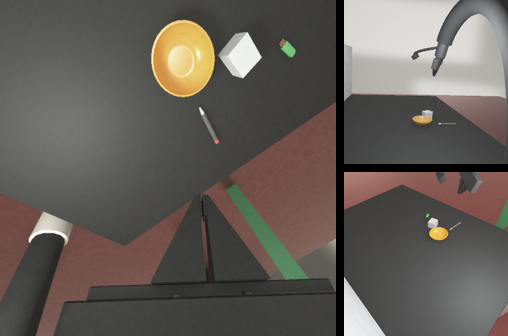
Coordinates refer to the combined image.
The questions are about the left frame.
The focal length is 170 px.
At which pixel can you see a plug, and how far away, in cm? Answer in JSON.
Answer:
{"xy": [287, 48], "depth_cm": 34.0}

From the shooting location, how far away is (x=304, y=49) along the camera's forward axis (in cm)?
35.3

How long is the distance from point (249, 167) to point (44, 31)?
65.95 inches

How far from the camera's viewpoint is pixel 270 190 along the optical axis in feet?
6.130

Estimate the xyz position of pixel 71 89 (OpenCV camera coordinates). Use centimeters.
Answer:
(-17.3, -14.6, 33.9)

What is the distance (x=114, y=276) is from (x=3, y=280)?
1.041m

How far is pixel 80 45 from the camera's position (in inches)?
12.00

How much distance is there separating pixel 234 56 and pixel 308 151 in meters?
1.893

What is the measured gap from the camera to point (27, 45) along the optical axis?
0.297m

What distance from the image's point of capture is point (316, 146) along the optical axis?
1609 millimetres

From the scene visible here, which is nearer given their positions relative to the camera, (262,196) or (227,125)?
(227,125)

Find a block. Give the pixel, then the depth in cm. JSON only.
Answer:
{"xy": [240, 55], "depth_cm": 30.2}

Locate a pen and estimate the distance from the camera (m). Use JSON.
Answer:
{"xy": [209, 125], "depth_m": 0.410}

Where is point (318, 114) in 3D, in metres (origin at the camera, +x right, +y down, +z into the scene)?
(1.371, -0.479, 1.398)

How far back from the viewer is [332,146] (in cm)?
165.1

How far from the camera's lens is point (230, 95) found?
15.23 inches

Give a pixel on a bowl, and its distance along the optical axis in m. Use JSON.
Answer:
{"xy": [182, 58], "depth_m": 0.330}

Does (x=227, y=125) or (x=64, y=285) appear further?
(x=64, y=285)

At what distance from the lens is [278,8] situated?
30.7 cm

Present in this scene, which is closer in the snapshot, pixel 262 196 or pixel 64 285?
pixel 262 196

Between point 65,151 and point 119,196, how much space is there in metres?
0.175
